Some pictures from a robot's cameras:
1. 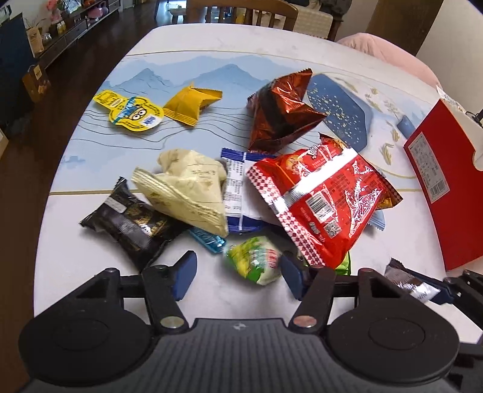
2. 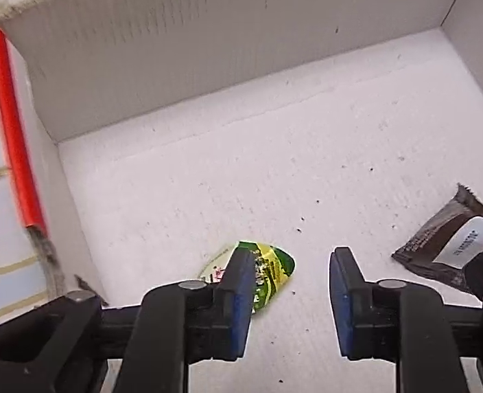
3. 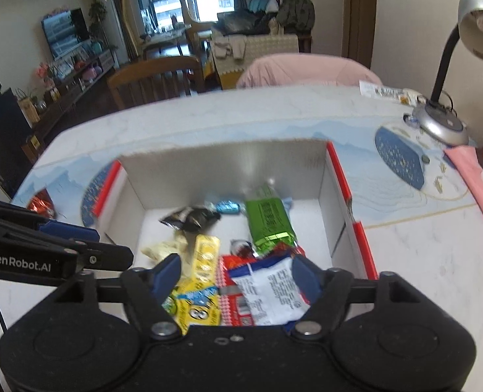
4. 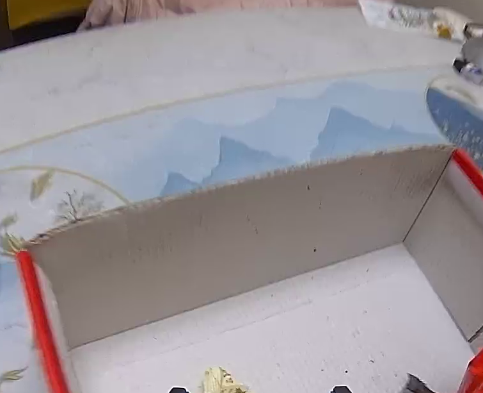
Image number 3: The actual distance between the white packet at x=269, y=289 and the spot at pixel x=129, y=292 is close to 17.2 cm.
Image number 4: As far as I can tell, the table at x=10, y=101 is 44.7 cm from the camera.
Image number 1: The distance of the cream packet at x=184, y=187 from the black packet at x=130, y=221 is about 5.1 cm.
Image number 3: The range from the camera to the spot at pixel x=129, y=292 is 7.1 cm.
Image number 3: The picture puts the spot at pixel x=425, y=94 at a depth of 64.0 cm.
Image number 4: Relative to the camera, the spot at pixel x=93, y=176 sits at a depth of 38.9 cm.
